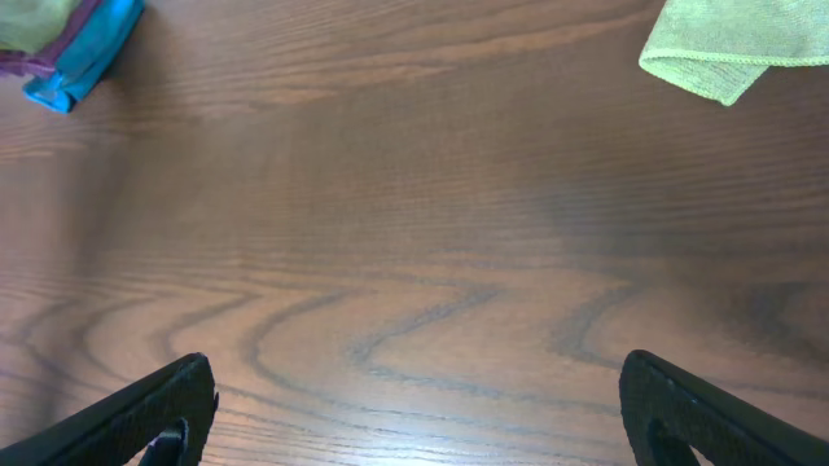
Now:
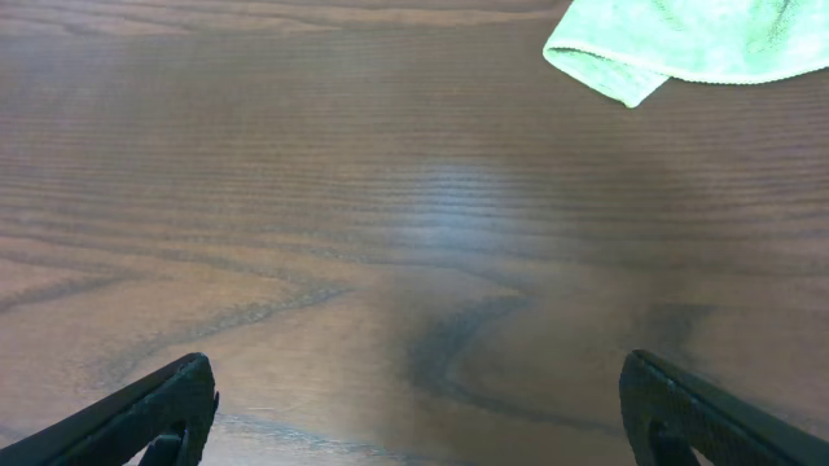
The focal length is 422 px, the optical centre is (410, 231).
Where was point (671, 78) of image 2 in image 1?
[771, 67]
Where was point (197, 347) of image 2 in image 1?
[407, 337]
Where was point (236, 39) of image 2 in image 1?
[374, 92]
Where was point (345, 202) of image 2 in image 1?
[487, 223]
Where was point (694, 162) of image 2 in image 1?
[794, 151]
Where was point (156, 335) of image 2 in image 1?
[378, 331]
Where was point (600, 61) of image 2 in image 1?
[695, 63]
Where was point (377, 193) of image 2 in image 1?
[511, 213]
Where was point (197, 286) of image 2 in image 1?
[396, 296]
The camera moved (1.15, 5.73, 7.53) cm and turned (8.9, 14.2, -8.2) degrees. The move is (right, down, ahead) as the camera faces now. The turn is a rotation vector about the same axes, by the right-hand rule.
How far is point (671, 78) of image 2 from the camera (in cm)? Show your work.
Same point in image 1: (771, 67)
Lens distortion: small
Corrected for the turn = (771, 67) rotated by (-8.9, -14.2, 8.2) degrees = (622, 194)
Disparity in y = 194 - 78 = 116 px
Pixels from centre = 194 - 231 = -37 px
Depth = (focal length × move down - pixels from centre × move ahead) / disparity = (422 × 5.73 - (-37) × 7.53) / 116 = (2418.06 - (-278.61)) / 116 = 2696.67 / 116 = 23.2 cm
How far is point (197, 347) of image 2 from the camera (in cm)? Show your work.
Same point in image 1: (407, 337)
Lens distortion: small
Corrected for the turn = (407, 337) rotated by (-8.9, -14.2, 8.2) degrees = (275, 406)
Disparity in x = 275 - 197 = 78 px
Pixels from centre = 275 - 410 = -135 px
Depth = (focal length × move right - pixels from centre × move ahead) / disparity = (422 × 1.15 - (-135) × 7.53) / 78 = (485.3 - (-1016.55)) / 78 = 1501.85 / 78 = 19.3 cm
